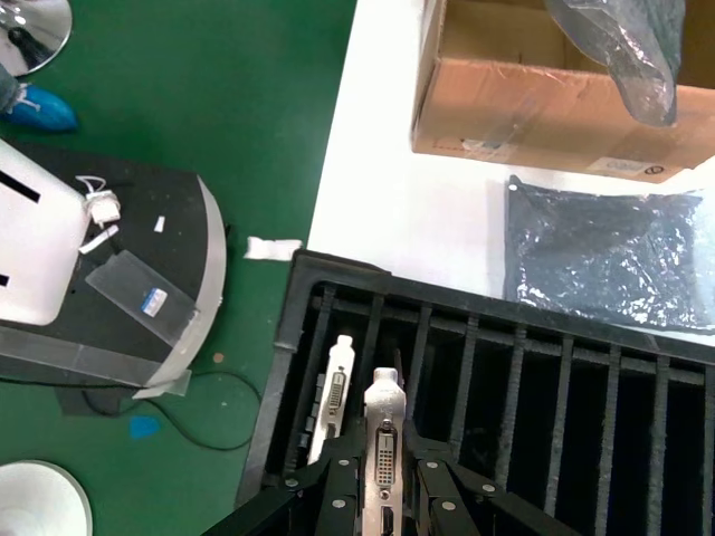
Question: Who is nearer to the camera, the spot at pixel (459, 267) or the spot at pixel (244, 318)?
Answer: the spot at pixel (459, 267)

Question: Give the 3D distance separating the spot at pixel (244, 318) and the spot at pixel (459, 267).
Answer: 31.6 in

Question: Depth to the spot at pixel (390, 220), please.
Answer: 19.8 in

